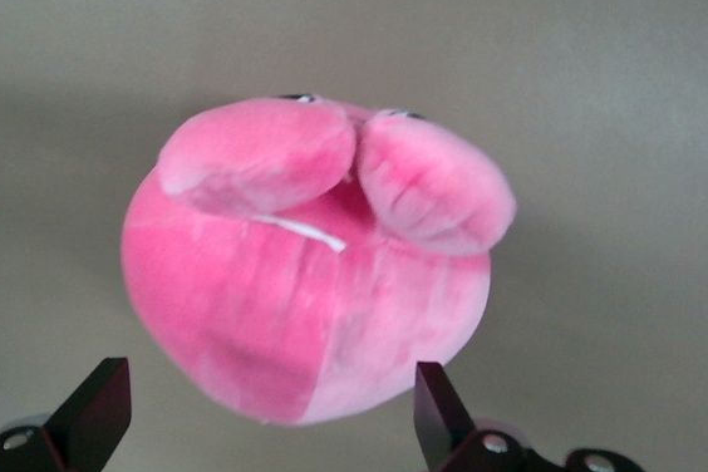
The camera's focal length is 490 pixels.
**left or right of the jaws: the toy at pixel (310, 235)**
right

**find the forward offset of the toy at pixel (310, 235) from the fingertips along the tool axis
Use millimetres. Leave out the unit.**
14

